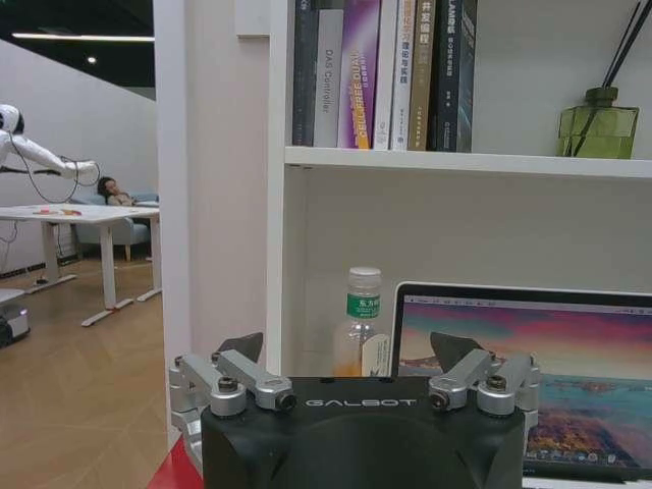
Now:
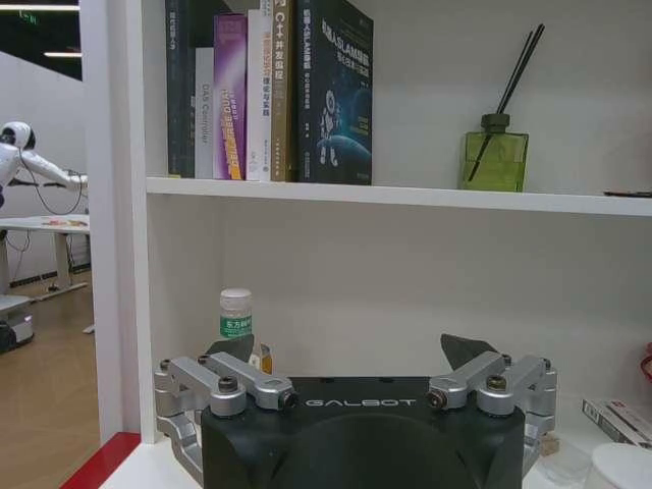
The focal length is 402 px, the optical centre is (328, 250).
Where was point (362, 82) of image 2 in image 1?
[469, 53]
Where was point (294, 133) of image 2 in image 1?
[434, 102]
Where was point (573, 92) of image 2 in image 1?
out of view
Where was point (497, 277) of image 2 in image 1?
[590, 254]
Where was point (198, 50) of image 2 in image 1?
[322, 12]
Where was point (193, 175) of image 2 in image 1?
[312, 147]
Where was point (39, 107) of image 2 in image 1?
[19, 90]
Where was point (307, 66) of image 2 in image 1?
[450, 31]
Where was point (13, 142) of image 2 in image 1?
[2, 126]
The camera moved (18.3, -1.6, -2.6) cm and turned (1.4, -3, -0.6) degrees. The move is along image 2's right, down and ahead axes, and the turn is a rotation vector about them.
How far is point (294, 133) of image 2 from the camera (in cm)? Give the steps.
In image 1: (434, 102)
Lens distortion: small
Corrected for the turn = (434, 102) rotated by (-1.4, 3, 0.6) degrees = (457, 112)
Parallax in x = 457 − 294 = 163 px
Pixels from centre = 457 − 328 = 129 px
Depth = (focal length × move right − pixels from centre × move ahead) ÷ parallax = (402 × 18.3 − 129 × (-2.6)) ÷ 163 = (7356.6 − (-335.4)) ÷ 163 = 7692 ÷ 163 = 47.2 cm
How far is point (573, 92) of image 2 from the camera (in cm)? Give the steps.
In image 1: out of view, so can't triangulate
Estimated depth ≈ 59.4 cm
